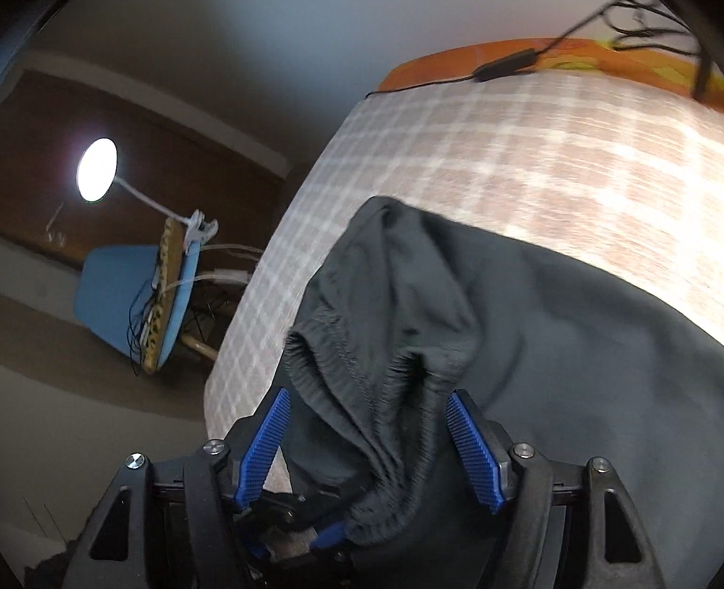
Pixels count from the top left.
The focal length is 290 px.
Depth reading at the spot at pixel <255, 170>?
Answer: About 1.441 metres.
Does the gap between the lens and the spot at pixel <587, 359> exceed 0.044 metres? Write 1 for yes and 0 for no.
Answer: 1
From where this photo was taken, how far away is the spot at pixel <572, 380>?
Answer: That's 0.098 metres.
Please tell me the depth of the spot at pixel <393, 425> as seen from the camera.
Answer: 0.133 metres, roughly.
